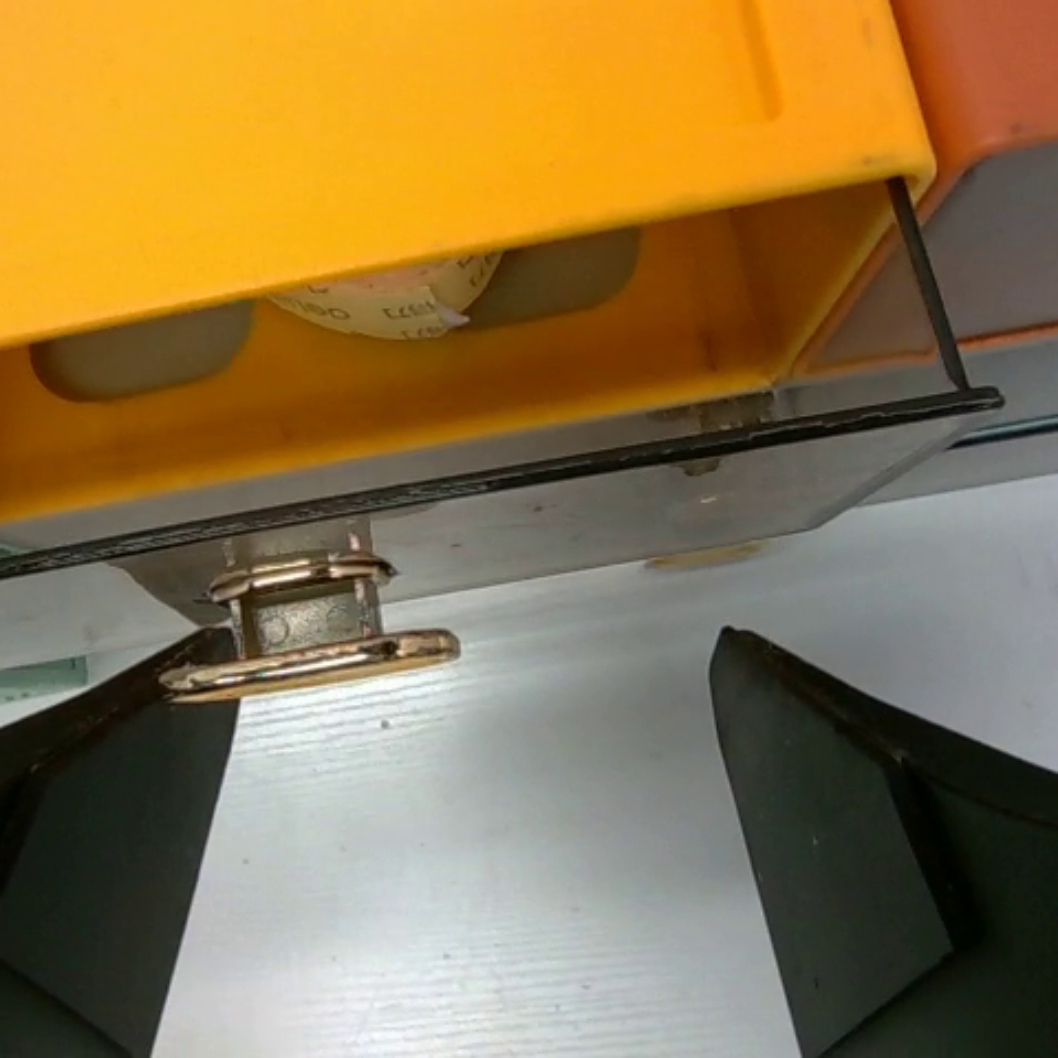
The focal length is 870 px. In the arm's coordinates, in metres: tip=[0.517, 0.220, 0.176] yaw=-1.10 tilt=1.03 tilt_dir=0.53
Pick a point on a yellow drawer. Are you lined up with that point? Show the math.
Yellow drawer: pixel (5, 175)
Spot straight below the gripper: (523, 660)
Offset right in the picture ≈ -0.050 m
Offset up in the picture ≈ 0.056 m
Picture right, in the arm's axes = (cos(yaw), sin(yaw)) = (cos(-1.10), sin(-1.10)) = (0.454, -0.891)
Picture up, in the arm's axes = (-sin(yaw), cos(yaw)) = (0.891, 0.454)
Move = offset right × picture right + offset up × picture up = -0.050 × (0.454, -0.891) + 0.056 × (0.891, 0.454) = (0.027, 0.070) m
New position = tip + move = (0.517, 0.220) + (0.027, 0.070) = (0.544, 0.290) m
Length of the move = √(0.027² + 0.070²) = 0.075 m
Lined up (within 0.02 m)? 0.075 ≥ 0.02, so no
